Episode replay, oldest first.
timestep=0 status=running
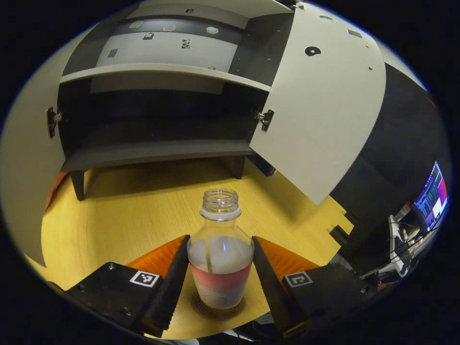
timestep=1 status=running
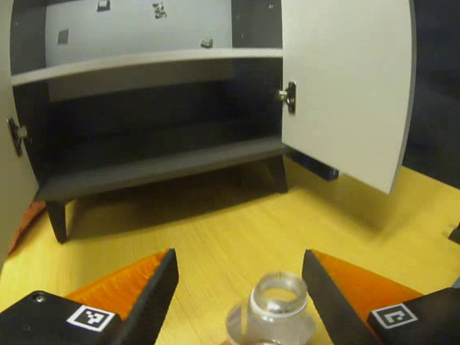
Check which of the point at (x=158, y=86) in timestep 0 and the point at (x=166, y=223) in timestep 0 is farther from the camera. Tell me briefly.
I'd go with the point at (x=158, y=86) in timestep 0.

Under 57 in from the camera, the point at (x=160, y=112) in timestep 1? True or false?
true

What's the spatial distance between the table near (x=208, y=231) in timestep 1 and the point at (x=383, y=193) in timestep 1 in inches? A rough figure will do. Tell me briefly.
It comes to 14 in.

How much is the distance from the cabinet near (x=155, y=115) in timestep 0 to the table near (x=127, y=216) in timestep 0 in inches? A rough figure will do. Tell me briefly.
Roughly 15 in.

